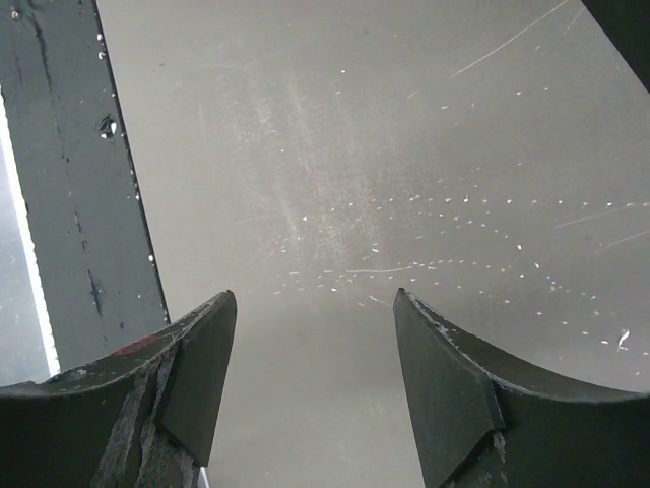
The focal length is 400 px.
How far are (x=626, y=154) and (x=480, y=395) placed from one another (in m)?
0.251

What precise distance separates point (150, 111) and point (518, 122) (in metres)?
0.286

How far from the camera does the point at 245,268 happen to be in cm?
30.9

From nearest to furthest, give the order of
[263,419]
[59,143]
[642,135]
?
[642,135] → [263,419] → [59,143]

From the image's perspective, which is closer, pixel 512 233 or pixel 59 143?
pixel 512 233

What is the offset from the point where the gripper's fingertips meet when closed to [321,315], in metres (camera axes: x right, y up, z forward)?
(0.001, -0.030, 0.144)

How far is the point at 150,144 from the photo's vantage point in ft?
1.091

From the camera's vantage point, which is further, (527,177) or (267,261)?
(267,261)

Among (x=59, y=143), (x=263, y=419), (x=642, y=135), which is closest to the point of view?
(x=642, y=135)

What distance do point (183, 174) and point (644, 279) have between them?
1.090 feet

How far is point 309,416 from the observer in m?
0.294

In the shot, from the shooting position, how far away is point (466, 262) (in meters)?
0.268

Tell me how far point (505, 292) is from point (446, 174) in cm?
8.8

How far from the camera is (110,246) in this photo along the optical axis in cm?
33.7

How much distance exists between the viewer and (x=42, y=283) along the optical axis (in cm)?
35.0

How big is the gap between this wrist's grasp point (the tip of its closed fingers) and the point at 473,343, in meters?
0.066

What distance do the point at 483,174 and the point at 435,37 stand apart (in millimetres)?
103

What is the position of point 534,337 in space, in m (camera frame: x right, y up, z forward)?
(0.136, -0.058, 0.256)

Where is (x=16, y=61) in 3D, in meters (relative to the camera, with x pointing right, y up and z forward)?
(-0.285, 0.172, 0.365)

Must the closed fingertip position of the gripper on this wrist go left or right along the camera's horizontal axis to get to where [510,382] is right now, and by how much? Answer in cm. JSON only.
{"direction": "right", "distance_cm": 3.6}

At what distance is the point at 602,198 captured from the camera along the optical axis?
248mm

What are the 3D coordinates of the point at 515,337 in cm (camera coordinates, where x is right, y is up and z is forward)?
(12.5, -5.9, 25.9)

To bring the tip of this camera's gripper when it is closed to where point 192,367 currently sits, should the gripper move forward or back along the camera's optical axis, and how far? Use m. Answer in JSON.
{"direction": "back", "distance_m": 0.051}

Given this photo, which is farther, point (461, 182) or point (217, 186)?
point (217, 186)

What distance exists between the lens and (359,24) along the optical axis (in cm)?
29.0

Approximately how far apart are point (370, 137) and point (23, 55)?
0.334m

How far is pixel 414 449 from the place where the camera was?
274mm
